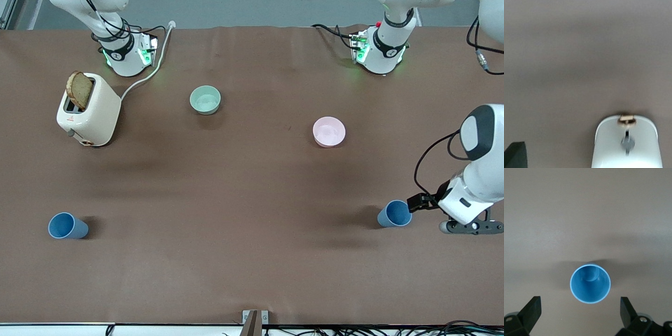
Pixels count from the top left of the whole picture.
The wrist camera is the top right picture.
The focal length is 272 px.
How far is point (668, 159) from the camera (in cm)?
62.4
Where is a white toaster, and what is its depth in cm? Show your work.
Position in the image: (626, 164)
Edges: (591, 164), (661, 164)
Span in the image = 661 - 591 = 70 px
Physical span ≈ 12.5 cm
Depth = focal length · physical span / span in the image = 272 · 12.5 / 70 = 48.6 cm
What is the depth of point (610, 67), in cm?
57.6
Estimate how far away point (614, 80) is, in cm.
58.3
